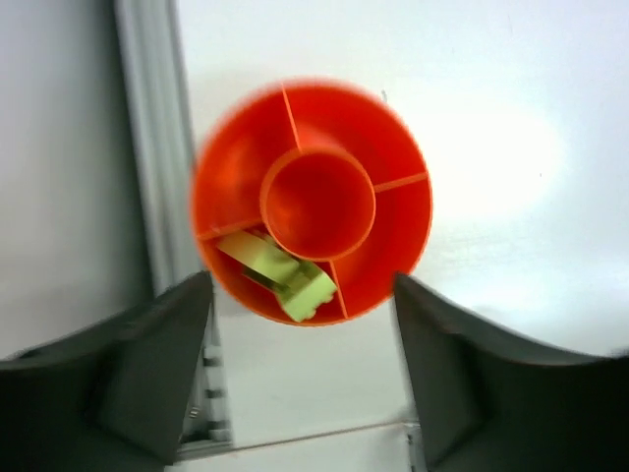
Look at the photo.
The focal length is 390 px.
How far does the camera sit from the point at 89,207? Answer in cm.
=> 34.6 cm.
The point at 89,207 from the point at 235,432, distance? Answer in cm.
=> 23.8 cm.
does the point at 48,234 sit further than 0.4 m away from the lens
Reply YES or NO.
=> NO.
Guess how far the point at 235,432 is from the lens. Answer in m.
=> 0.331 m.
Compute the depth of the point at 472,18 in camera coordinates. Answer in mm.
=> 330 mm.
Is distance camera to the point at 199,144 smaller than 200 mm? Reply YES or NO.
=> NO.
